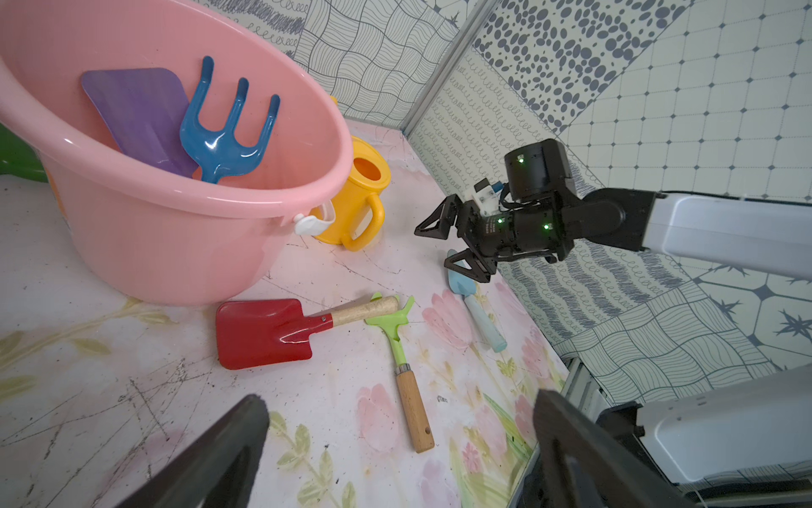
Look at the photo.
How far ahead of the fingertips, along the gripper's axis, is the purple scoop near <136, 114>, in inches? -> 8.0 inches
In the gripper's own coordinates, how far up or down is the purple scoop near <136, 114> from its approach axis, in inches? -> up by 2.9 inches
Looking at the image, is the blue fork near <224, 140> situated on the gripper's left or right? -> left
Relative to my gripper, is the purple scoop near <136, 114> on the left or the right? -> left
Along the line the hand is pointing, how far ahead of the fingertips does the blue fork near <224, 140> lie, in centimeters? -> 23.2 centimeters
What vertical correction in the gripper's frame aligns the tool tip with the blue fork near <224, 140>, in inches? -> up by 1.9 inches
